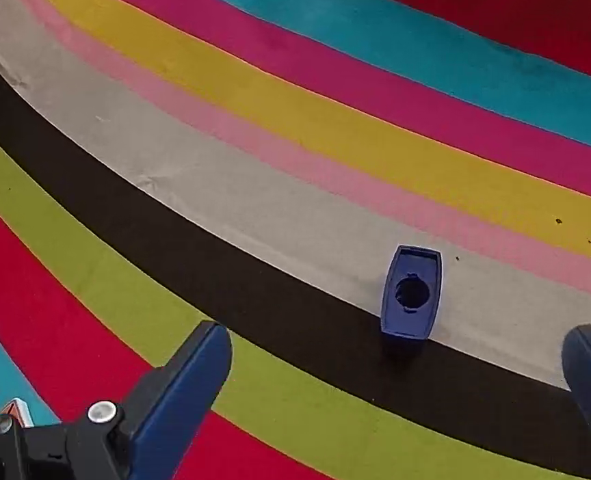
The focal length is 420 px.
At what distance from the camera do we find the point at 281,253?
0.248 metres

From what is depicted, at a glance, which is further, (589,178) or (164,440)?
(589,178)

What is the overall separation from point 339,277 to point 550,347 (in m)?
0.124

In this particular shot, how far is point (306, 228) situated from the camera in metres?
0.254

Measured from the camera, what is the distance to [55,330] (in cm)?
24.1

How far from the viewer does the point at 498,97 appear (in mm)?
271

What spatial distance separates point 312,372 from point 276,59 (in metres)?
0.238

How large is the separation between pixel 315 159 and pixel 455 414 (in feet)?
0.592

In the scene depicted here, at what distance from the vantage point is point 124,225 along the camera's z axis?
27.4cm

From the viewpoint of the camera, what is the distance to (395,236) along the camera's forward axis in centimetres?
24.3

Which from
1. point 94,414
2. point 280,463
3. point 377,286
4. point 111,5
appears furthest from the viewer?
point 111,5

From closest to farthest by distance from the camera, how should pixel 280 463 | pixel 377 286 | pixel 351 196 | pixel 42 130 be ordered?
pixel 280 463 < pixel 377 286 < pixel 351 196 < pixel 42 130

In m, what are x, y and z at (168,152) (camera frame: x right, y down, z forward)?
(-0.096, -0.062, 0.299)

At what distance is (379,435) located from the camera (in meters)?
0.187

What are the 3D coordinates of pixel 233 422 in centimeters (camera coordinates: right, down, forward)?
(-3.6, 9.2, 20.1)

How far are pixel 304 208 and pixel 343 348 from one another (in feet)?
0.300

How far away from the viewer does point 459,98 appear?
0.920 feet

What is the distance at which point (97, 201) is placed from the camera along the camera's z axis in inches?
11.28

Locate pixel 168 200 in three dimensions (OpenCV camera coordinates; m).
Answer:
(-0.088, -0.025, 0.280)

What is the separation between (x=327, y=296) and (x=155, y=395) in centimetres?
15.3

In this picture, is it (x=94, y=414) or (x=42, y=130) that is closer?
(x=94, y=414)

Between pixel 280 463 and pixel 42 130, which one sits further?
pixel 42 130

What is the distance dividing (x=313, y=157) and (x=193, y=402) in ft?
0.688
